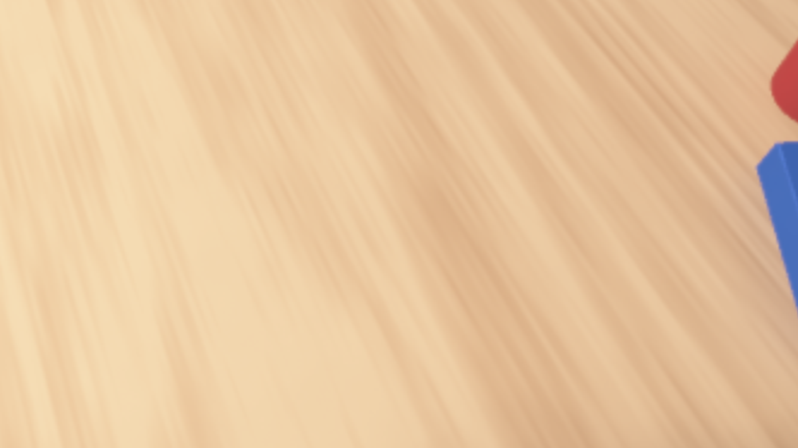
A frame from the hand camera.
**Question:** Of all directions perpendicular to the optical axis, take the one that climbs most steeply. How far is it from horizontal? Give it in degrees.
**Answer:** 29 deg.

